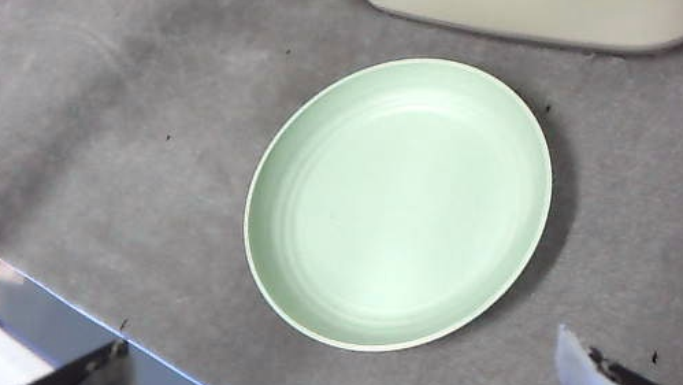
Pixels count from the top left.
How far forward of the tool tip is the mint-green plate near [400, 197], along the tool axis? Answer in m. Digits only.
0.262
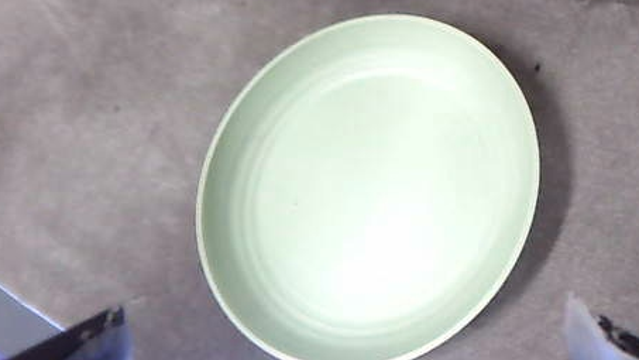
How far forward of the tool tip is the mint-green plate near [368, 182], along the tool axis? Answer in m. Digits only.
0.219
